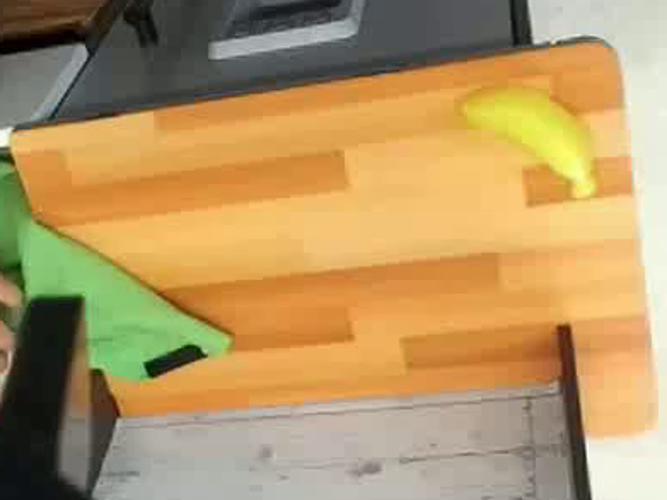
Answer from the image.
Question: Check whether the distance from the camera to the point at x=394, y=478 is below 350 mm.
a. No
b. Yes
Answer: a. No

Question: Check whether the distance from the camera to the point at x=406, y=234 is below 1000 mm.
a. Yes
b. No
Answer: a. Yes

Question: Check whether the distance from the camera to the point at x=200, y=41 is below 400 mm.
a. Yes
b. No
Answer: b. No

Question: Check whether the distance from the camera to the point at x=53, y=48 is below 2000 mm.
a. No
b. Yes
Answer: b. Yes

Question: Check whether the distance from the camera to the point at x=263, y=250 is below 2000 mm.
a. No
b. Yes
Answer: b. Yes

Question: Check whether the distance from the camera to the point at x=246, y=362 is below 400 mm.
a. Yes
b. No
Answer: b. No

